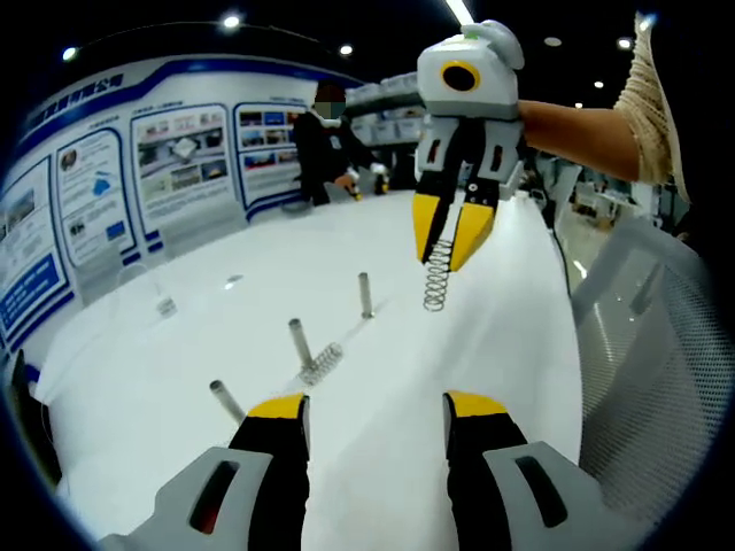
what depth is the spot at pixel (223, 153) at
(Unit: cm) Tell me briefly.
=> The depth of the spot at pixel (223, 153) is 163.9 centimetres.
Which sits further from the lens, the spot at pixel (466, 113) or the spot at pixel (497, 356)? Answer in a sentence.
=> Between the spot at pixel (497, 356) and the spot at pixel (466, 113), the one lying at greater depth is the spot at pixel (497, 356).
Okay, the spot at pixel (230, 238) versus the spot at pixel (278, 270): which one's closer to the camera? Answer in a sentence.
=> Of the spot at pixel (230, 238) and the spot at pixel (278, 270), the lower depth value goes to the spot at pixel (278, 270).
Which one is farther, camera-wise: the spot at pixel (349, 432) or the spot at pixel (342, 367)? Answer in a sentence.
=> Ranking the spot at pixel (349, 432) and the spot at pixel (342, 367) by depth, the farther comes out as the spot at pixel (342, 367).
what is distance between the spot at pixel (278, 270) and the spot at pixel (342, 367)
(Unit: cm) Answer in a sentence.
=> From the spot at pixel (278, 270) to the spot at pixel (342, 367) it is 32.1 centimetres.
I'd like to know the distance between the spot at pixel (349, 432) and the spot at pixel (497, 356). (Unit: cm) Reply in plain English.
=> Straight-line distance, the spot at pixel (349, 432) to the spot at pixel (497, 356): 16.1 centimetres.
What's the length of the vector from the spot at pixel (223, 153) to the spot at pixel (230, 238), in cm? Answer in a sentence.
=> The Euclidean distance from the spot at pixel (223, 153) to the spot at pixel (230, 238) measures 140.7 centimetres.
